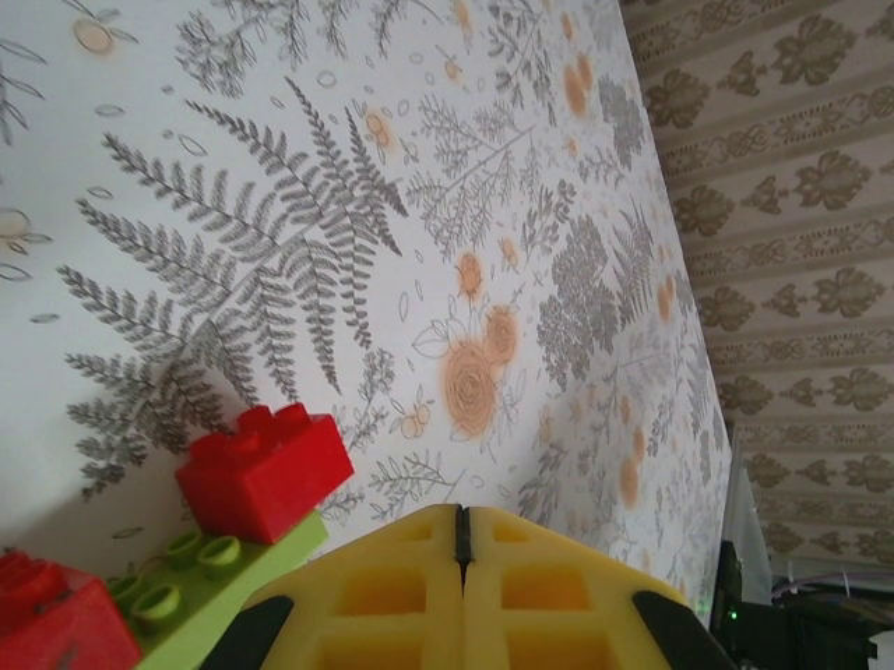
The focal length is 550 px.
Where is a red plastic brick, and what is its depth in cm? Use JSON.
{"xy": [253, 482], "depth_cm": 12.8}
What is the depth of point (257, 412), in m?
0.154
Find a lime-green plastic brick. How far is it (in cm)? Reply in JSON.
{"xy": [178, 606], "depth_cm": 11.4}
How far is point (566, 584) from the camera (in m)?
0.070
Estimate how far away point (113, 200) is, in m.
0.140
